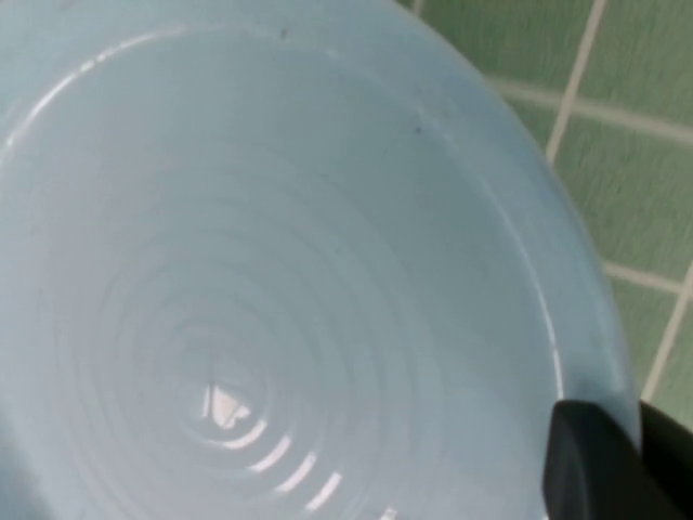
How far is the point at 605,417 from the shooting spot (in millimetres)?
105

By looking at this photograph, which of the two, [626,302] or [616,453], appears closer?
[616,453]

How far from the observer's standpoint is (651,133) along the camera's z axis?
0.20 metres

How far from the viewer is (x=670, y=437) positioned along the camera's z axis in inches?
3.82

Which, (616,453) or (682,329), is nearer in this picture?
(616,453)

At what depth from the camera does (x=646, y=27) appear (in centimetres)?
19.3

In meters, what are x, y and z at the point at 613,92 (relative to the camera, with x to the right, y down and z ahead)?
(0.083, -0.053, 0.199)

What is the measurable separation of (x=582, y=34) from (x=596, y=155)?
3.6 cm

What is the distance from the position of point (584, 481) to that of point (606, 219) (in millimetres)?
139

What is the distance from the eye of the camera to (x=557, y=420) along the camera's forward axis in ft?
0.36

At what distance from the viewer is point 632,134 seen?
201 mm

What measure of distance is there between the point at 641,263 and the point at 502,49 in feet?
0.26

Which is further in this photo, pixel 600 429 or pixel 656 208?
pixel 656 208

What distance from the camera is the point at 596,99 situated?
0.657 feet

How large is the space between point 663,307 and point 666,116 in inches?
2.34

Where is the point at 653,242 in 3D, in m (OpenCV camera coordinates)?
(0.099, -0.008, 0.206)

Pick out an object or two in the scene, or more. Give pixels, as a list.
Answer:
- plate [271,293]

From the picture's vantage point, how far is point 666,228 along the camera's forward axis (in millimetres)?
205
